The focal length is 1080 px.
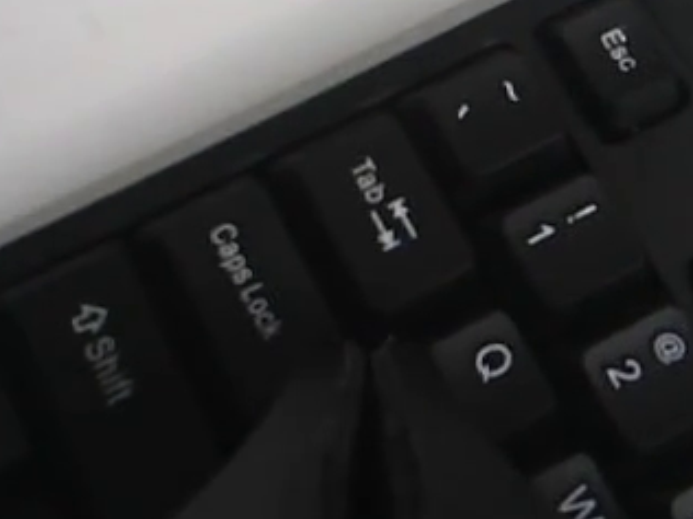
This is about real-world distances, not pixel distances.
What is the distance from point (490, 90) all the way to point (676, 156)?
2.5 cm

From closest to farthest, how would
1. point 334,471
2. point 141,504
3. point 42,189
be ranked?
point 334,471 → point 141,504 → point 42,189

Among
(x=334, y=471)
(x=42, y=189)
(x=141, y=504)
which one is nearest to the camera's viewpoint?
(x=334, y=471)

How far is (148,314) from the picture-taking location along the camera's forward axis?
0.131 meters

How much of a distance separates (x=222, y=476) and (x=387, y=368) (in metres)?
0.025

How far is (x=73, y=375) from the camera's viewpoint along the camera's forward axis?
0.129 m

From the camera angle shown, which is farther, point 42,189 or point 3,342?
point 42,189

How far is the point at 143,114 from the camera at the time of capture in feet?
0.511

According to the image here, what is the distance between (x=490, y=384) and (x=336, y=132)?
0.037 metres

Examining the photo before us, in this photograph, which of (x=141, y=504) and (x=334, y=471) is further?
(x=141, y=504)

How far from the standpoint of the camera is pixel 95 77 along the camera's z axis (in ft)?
0.515

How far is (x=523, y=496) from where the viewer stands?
0.276 feet

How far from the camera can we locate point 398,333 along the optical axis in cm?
13.1

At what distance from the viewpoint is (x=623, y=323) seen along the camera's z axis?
13.2cm

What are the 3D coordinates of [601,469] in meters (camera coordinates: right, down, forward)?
(0.030, 0.024, 0.128)

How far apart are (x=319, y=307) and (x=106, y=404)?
0.027m

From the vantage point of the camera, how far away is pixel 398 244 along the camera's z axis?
0.436 feet

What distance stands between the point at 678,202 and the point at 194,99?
69mm

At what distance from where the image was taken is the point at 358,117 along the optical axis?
5.49 inches

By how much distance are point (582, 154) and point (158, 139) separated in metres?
0.060

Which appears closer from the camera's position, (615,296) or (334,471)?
(334,471)

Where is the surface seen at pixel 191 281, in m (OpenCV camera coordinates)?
(-0.019, 0.003, 0.132)

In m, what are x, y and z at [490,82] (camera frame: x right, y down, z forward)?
(0.019, -0.023, 0.139)
